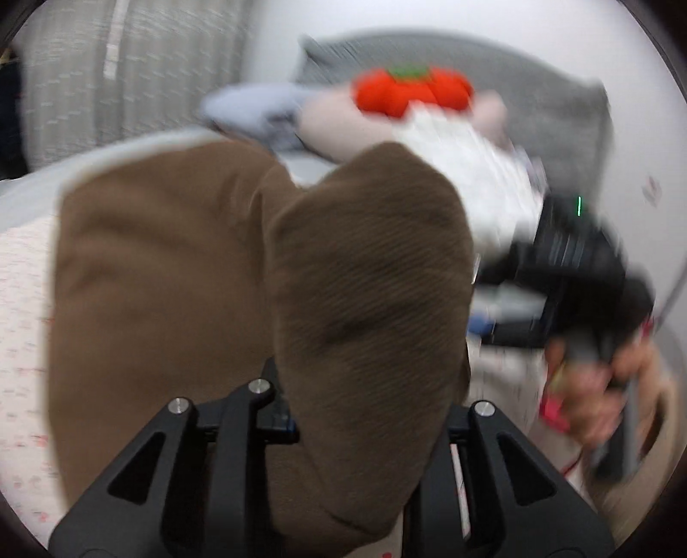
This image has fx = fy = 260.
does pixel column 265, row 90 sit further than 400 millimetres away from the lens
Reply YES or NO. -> YES
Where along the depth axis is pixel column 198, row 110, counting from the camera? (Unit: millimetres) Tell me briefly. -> The depth of pixel column 198, row 110 is 1832 millimetres.
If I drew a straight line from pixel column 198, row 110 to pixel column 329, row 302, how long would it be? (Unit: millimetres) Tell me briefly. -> Going straight from pixel column 198, row 110 to pixel column 329, row 302 covers 2619 millimetres.
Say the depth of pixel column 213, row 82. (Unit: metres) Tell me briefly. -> From the lens, pixel column 213, row 82 is about 1.747 metres away.
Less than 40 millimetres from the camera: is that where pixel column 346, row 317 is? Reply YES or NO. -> NO
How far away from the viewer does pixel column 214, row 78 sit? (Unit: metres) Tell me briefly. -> In this image, the depth of pixel column 214, row 78 is roughly 1.728 metres.
